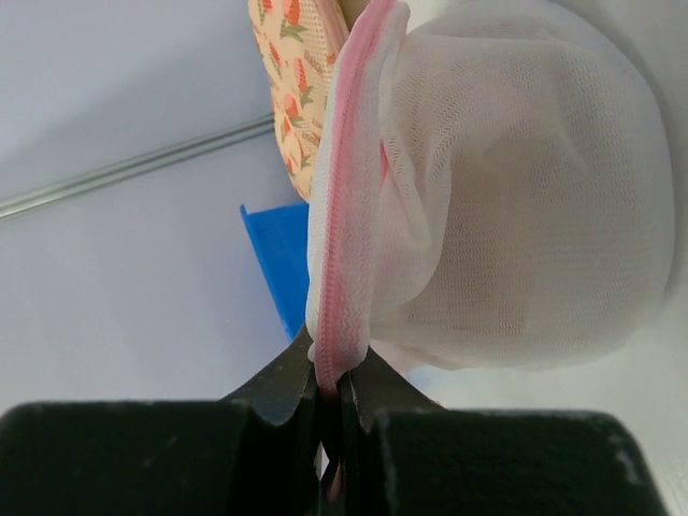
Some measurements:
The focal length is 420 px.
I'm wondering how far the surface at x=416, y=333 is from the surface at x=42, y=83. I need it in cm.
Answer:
approx. 64.3 centimeters
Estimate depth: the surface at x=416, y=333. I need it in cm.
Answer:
approx. 14.8 centimeters
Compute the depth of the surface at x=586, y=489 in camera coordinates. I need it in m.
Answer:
approx. 0.030 meters
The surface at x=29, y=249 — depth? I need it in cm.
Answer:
approx. 83.9 centimeters
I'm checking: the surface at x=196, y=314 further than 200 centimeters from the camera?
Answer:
no
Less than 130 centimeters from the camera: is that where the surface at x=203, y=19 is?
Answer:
yes
